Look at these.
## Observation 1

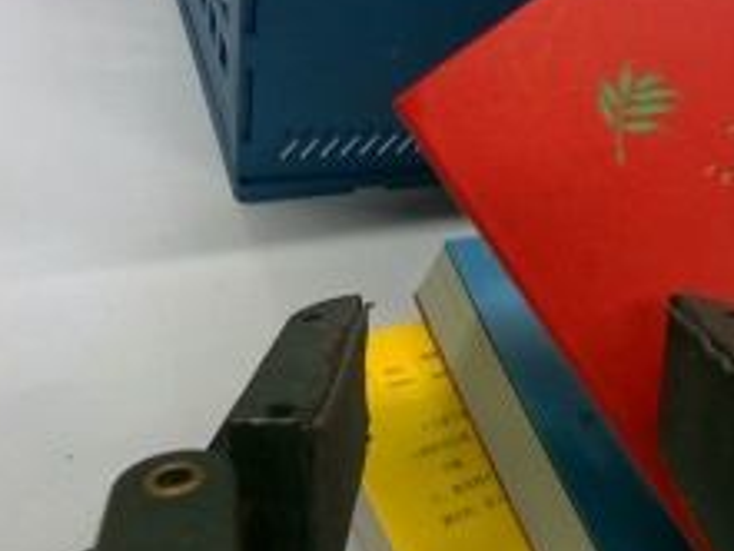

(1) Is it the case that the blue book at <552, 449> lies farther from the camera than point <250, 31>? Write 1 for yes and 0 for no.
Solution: 0
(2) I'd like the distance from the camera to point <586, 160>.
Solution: 12.8 centimeters
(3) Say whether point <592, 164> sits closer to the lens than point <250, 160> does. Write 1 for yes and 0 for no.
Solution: 1
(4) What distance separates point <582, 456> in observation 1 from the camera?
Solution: 15.0 centimeters
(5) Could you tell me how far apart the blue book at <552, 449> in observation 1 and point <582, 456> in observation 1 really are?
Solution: 0.7 centimeters
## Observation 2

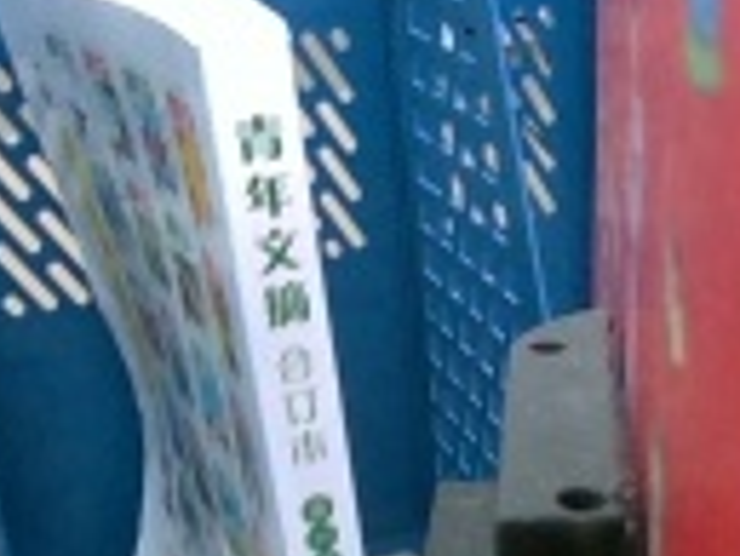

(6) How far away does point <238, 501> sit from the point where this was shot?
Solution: 33.1 centimeters
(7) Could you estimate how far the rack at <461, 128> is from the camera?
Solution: 42.3 centimeters
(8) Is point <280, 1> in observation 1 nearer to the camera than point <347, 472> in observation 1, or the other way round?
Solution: Point <347, 472> in observation 1
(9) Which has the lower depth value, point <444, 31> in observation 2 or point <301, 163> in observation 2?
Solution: Point <301, 163> in observation 2
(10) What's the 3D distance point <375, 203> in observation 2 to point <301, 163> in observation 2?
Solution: 23.7 centimeters
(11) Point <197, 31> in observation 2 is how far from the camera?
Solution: 24.5 centimeters
